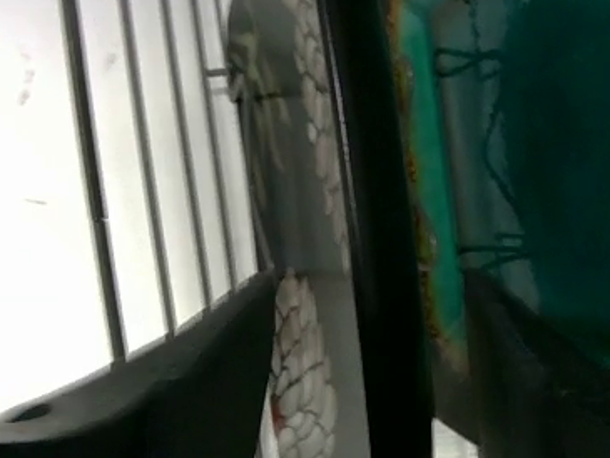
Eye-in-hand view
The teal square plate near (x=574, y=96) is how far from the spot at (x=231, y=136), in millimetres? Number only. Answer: 186
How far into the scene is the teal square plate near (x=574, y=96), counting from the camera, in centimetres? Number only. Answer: 17.1
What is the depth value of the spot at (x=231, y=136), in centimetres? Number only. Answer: 32.3
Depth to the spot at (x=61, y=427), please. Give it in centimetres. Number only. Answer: 7.1
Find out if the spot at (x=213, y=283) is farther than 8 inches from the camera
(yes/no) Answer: Yes
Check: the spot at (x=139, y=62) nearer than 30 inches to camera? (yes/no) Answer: Yes
